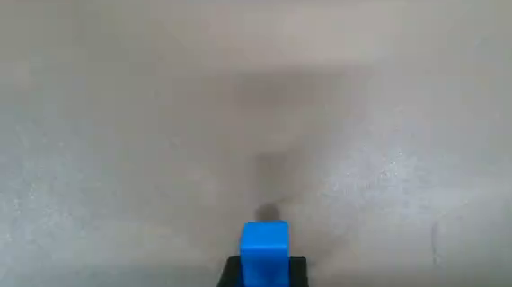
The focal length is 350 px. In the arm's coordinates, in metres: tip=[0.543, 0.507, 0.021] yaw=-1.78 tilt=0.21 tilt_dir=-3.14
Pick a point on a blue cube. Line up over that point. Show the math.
Blue cube: pixel (265, 247)
Going straight down, the gripper lands at: (269, 271)
Error right in the picture ≈ -0.001 m
Error up in the picture ≈ 0.023 m
Picture right, in the arm's axes = (cos(yaw), sin(yaw)) = (cos(-1.78), sin(-1.78)) = (-0.208, -0.978)
Picture up, in the arm's axes = (-sin(yaw), cos(yaw)) = (0.978, -0.208)
Move = error right * picture right + error up * picture up = -0.001 * (-0.208, -0.978) + 0.023 * (0.978, -0.208) = (0.023, -0.004) m
New position = tip + move = (0.543, 0.507) + (0.023, -0.004) = (0.566, 0.503) m
Length of the move = sqrt(0.023^2 + (-0.004)^2) = 0.023 m
Already lined up (within 0.02 m)? 0.023 >= 0.02, so no
